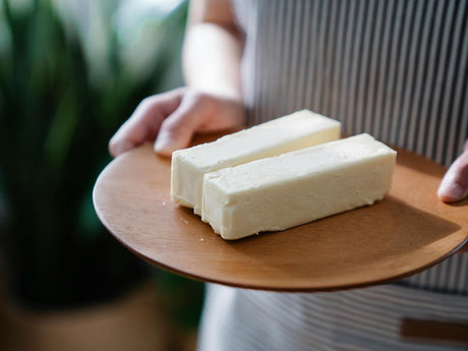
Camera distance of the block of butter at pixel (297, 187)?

52cm

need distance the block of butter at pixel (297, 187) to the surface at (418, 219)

7cm

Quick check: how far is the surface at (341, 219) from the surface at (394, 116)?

10cm

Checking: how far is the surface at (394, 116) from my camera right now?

59cm

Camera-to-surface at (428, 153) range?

58cm

